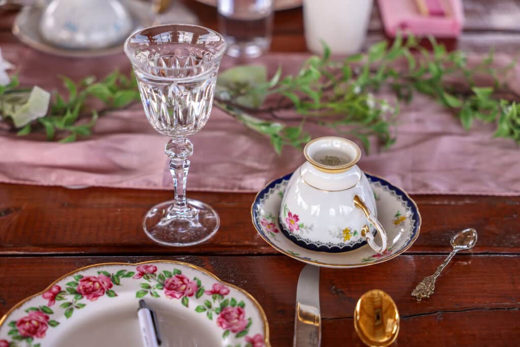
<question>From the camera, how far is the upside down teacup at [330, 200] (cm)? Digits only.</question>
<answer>65.7</answer>
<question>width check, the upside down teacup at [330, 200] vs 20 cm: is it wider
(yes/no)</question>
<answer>No</answer>
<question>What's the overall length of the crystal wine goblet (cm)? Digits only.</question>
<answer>17.6</answer>
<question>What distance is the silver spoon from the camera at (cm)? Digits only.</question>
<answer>69.6</answer>
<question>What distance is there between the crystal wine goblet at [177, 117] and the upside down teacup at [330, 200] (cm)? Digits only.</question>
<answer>13.8</answer>
